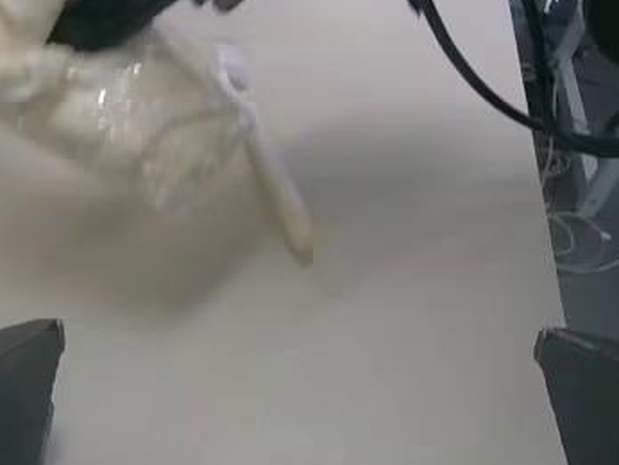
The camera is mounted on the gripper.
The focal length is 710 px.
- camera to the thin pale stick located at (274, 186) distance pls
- ~13.7 inches.
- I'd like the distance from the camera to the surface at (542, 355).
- ~4.1 inches.
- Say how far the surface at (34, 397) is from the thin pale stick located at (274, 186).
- ~10.4 inches.
